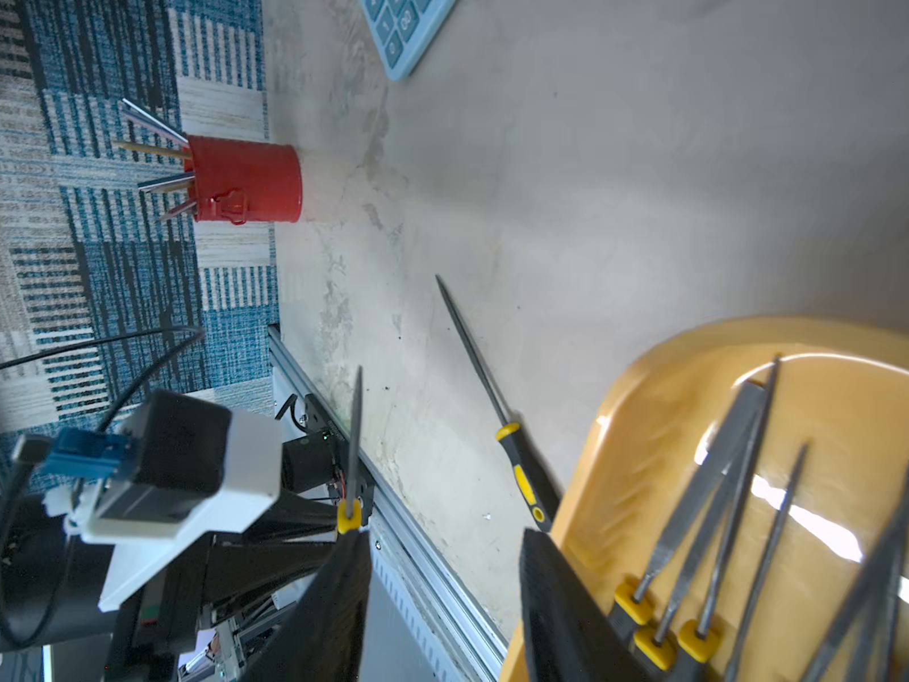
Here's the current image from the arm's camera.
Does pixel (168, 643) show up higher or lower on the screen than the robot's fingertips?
lower
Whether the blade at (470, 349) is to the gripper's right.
yes
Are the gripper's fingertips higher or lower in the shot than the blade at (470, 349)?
lower
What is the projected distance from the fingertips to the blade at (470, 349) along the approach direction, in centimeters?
17.7 cm
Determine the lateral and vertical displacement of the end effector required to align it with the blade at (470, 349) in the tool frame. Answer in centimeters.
right by 1.7 cm / down by 4.0 cm
